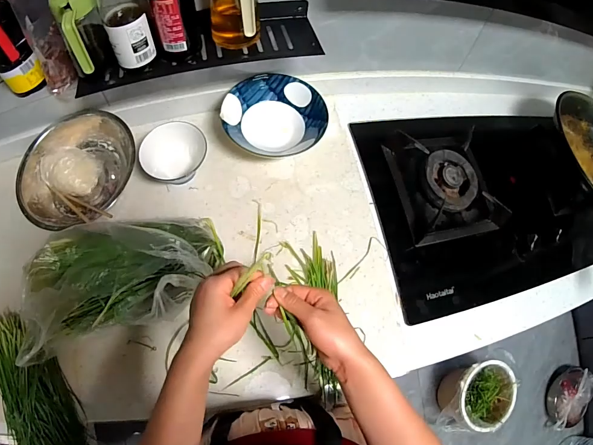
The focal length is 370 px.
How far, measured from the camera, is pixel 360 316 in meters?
0.65

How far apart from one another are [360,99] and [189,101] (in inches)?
14.93

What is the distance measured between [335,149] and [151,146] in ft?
1.22

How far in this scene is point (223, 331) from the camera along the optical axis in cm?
36.5

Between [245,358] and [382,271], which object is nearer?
[245,358]

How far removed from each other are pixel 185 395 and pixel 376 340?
1.289 feet

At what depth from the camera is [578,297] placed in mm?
719

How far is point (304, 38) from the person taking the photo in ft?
1.87

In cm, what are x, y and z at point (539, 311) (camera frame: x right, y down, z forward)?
(56.0, 18.6, 69.5)

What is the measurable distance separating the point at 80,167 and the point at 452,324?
31.26 inches

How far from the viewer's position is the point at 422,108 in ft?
2.74

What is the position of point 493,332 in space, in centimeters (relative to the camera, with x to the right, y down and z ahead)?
(41.1, 21.2, 65.8)

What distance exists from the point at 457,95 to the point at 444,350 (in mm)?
638

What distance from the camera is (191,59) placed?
529 mm

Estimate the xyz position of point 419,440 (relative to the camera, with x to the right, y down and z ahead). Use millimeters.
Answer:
(149, 241, 354)

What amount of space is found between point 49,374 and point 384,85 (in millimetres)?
934

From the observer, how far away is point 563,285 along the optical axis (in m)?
0.72

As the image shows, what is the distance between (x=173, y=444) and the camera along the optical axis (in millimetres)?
319

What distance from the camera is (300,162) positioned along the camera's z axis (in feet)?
2.47
